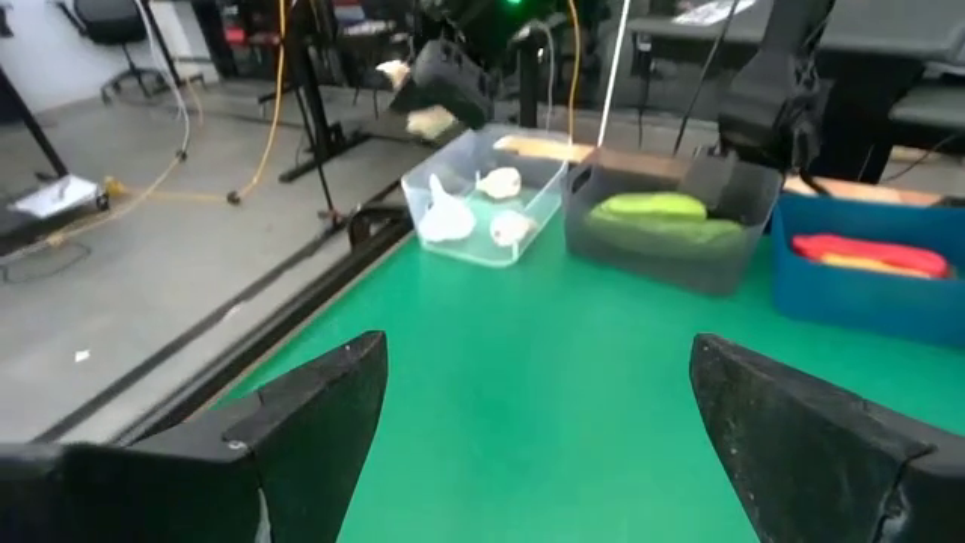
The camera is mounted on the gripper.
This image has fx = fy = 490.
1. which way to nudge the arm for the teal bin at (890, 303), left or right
right
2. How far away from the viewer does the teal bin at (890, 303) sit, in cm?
39.8 centimeters
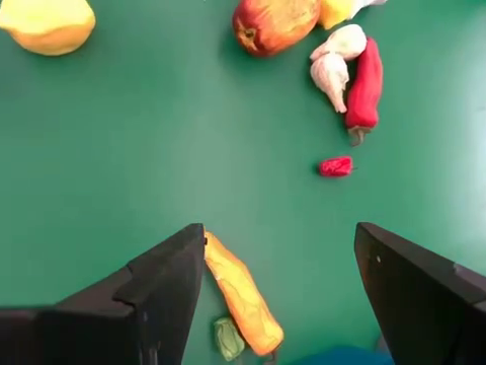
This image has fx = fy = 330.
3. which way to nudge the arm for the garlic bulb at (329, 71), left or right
right
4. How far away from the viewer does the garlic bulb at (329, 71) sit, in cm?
36.0 centimeters
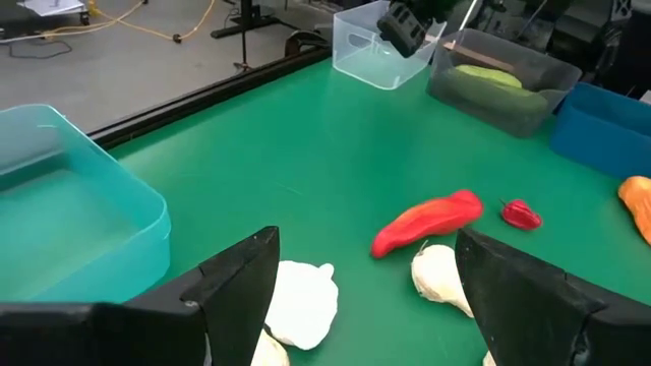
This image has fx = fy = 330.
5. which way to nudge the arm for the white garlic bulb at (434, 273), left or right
right
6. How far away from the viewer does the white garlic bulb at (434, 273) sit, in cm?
25.3 centimeters
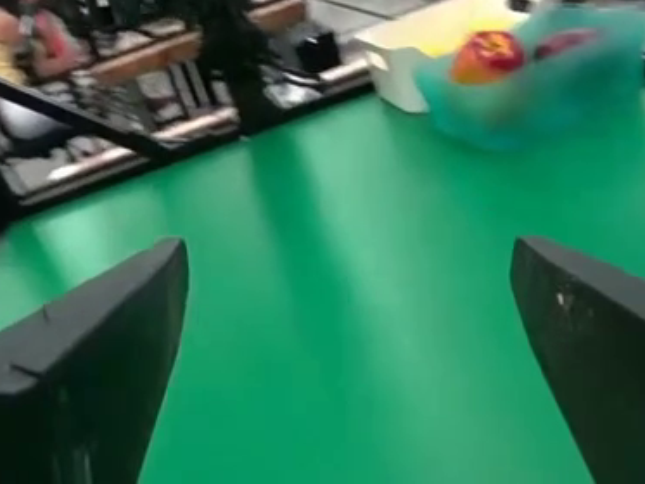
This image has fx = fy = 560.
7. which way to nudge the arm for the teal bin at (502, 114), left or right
right
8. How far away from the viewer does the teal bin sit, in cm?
48.6 centimeters
